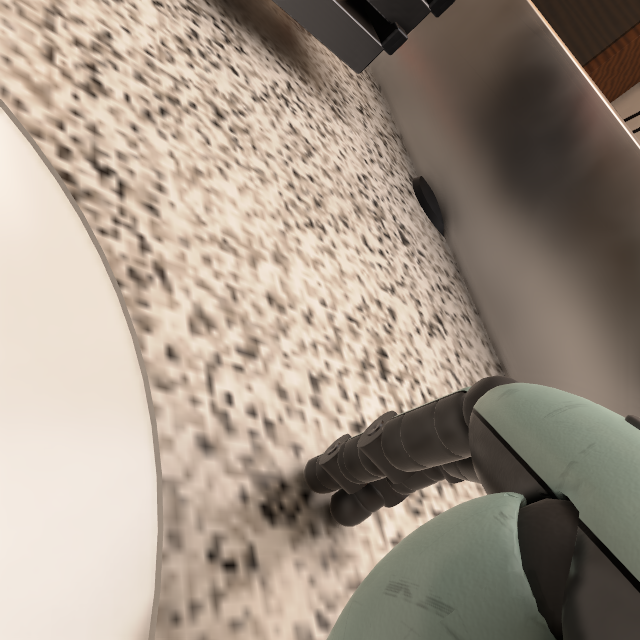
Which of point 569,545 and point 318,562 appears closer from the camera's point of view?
point 569,545

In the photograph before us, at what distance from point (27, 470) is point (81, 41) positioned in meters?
0.178

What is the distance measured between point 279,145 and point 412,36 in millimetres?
267

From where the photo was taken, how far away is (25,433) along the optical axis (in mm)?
110

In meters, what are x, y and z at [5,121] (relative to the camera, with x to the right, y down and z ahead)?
(-0.077, -0.049, 0.145)

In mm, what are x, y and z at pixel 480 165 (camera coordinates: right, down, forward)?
(112, -108, 413)

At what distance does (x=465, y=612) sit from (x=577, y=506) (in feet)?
0.060

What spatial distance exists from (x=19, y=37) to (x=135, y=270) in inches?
3.63

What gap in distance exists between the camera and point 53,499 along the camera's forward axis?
0.106 m

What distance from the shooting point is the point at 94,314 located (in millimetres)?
134

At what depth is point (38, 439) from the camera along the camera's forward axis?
0.111 meters

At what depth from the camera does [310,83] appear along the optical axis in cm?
39.0

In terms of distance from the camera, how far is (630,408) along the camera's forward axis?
0.997ft

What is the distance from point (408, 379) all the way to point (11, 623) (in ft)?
0.647

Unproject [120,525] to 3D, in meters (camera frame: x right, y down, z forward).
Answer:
(-0.038, 0.039, 0.112)

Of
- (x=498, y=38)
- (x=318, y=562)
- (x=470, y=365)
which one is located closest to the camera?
(x=318, y=562)

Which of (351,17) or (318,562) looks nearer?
(318,562)

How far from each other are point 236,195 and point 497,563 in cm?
19.9

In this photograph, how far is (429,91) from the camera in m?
0.467

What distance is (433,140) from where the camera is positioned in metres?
0.450

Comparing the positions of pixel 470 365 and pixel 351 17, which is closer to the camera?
pixel 470 365

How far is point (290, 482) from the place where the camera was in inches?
6.96

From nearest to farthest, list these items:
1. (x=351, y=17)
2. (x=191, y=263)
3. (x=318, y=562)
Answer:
1. (x=318, y=562)
2. (x=191, y=263)
3. (x=351, y=17)
